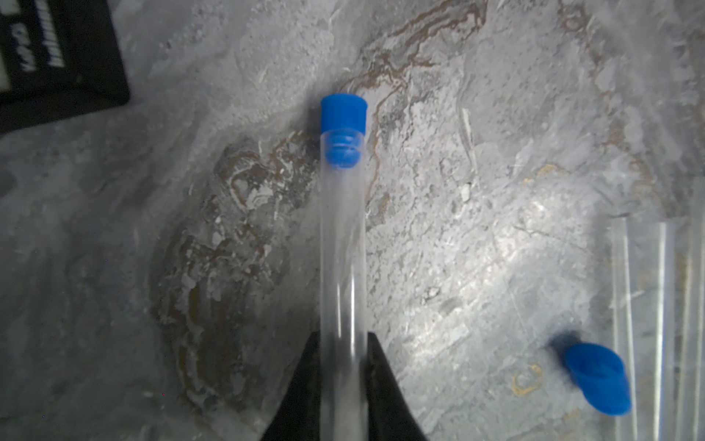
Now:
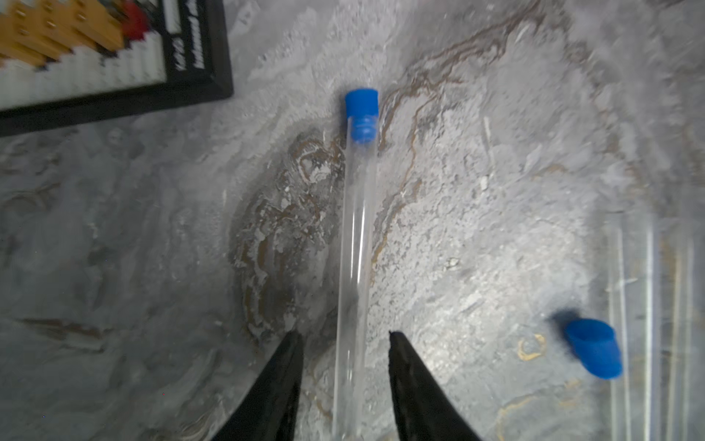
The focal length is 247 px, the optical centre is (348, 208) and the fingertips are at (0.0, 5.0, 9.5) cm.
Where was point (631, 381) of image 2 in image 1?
[638, 405]
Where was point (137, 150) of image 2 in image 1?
[7, 184]
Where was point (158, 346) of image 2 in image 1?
[73, 431]
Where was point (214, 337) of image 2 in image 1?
[145, 411]
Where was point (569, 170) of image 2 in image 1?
[566, 169]
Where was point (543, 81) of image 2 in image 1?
[533, 57]
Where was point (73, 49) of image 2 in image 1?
out of view
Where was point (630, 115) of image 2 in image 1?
[636, 96]
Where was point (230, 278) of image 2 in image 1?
[156, 339]
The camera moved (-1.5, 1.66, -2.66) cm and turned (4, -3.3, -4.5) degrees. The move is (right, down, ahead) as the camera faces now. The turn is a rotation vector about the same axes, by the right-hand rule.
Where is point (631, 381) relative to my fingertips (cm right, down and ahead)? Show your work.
Same point in image 1: (638, 405)
Lens distortion: small
Without the rotation = (638, 405) rotated by (-4, 3.3, 4.5) degrees = (677, 479)
Disparity in y = 479 - 381 = 98 px
Pixels from centre = 479 - 208 = 271 px
Depth = (focal length * move down - pixels from centre * move ahead) / disparity = (247 * 1.66 - 271 * (-2.66)) / 98 = (410.02 - (-720.86)) / 98 = 1130.88 / 98 = 11.5 cm
Right of the camera ≈ 13.2 cm
Down from the camera ≈ 7.6 cm
Offset = (right, down, depth) - fingertips = (13.2, 7.6, 11.5) - (0.0, 5.0, 9.5) = (13.2, 2.6, 2.0) cm
Between the fingers? no
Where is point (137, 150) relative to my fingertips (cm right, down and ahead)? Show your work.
Same point in image 1: (7, 184)
Lens distortion: small
Without the rotation = (7, 184) rotated by (-4, 3.3, 4.5) degrees = (50, 178)
Disparity in x = 50 - 137 = -87 px
Pixels from centre = 50 - 348 = -298 px
Depth = (focal length * move right - pixels from centre * move ahead) / disparity = (247 * (-1.5) - (-298) * (-2.66)) / (-87) = (-370.5 - 792.68) / (-87) = -1163.18 / (-87) = 13.4 cm
Right of the camera ≈ -11.4 cm
Down from the camera ≈ -2.9 cm
Offset = (right, down, depth) - fingertips = (-11.4, -2.9, 13.4) - (0.0, 5.0, 9.5) = (-11.4, -7.9, 3.9) cm
Between the fingers? no
